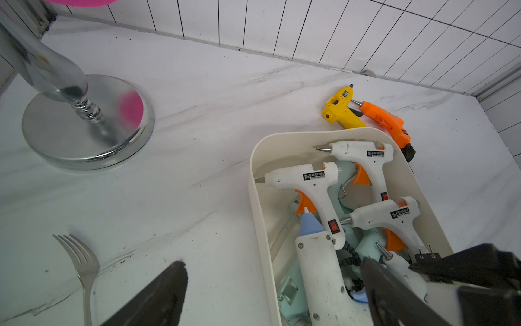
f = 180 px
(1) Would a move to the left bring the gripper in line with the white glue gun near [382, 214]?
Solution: no
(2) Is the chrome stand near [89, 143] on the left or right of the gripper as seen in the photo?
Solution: left
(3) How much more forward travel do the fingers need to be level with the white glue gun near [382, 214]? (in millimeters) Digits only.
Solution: 130
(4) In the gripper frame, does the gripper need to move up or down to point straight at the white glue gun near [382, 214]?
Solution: down
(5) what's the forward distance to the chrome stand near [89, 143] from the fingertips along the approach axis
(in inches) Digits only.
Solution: 6.6
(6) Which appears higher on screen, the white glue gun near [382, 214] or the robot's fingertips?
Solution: the white glue gun near [382, 214]
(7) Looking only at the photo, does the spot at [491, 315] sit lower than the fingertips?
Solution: yes
